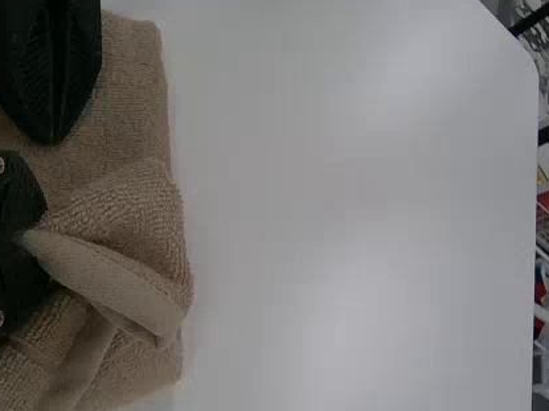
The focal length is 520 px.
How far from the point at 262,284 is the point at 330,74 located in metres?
0.225

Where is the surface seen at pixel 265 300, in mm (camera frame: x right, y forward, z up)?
(-6, 339, -62)

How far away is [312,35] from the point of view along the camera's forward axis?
19.25 inches

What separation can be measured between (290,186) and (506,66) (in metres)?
0.452

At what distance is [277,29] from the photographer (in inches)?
18.19

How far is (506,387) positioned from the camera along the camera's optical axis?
44.9cm

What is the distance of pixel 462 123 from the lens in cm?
58.4

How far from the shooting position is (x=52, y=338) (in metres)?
0.217

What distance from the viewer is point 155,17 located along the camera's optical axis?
0.381 metres

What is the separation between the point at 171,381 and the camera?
0.888 ft

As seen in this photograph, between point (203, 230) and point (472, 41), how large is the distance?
50.4 cm

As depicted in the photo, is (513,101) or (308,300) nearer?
(308,300)

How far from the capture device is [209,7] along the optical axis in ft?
1.383

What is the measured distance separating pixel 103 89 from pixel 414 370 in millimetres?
297

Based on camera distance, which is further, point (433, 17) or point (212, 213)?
point (433, 17)

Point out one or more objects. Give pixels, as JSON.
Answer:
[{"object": "towel", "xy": [119, 280]}]

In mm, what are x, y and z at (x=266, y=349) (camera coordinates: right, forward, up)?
(-5, 325, -91)

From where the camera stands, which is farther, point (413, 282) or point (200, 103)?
point (413, 282)
